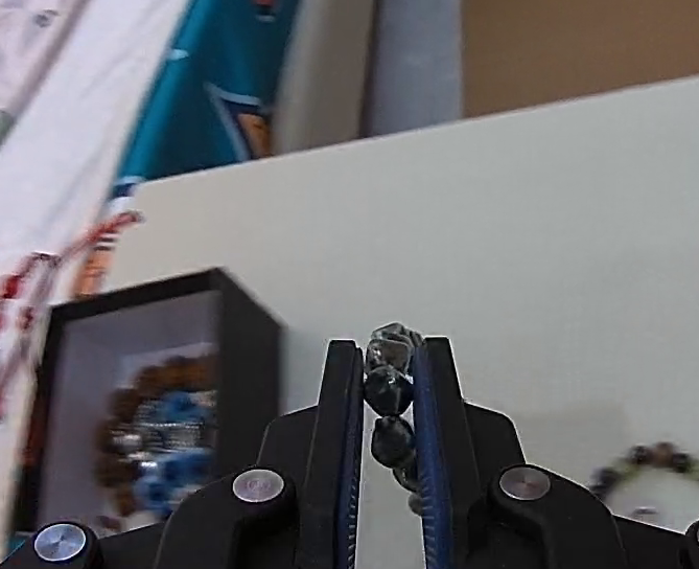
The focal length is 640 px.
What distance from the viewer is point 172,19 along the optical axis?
1.700 ft

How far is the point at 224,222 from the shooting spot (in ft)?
1.189

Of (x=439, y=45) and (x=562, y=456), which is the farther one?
(x=439, y=45)

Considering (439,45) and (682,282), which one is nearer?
(682,282)

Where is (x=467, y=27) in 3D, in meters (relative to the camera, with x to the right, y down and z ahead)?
(0.201, -0.434, 1.022)

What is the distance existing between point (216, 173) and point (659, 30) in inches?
31.39

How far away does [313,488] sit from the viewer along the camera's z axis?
0.086 m

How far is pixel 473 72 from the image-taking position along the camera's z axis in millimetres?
967

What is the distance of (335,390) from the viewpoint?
107mm

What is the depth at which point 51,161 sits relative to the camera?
1.543 ft

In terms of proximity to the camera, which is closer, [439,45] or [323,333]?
[323,333]

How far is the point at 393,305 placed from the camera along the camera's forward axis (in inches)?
11.60

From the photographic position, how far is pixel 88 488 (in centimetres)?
28.5

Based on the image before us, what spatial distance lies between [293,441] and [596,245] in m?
0.208

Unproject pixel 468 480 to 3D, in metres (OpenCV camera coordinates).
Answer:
(0.016, 0.027, 0.084)

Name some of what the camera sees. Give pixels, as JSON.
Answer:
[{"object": "grey bead bracelet", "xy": [389, 383]}]

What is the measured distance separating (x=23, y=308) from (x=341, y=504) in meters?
0.379

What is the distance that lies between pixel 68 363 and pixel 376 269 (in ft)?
0.524
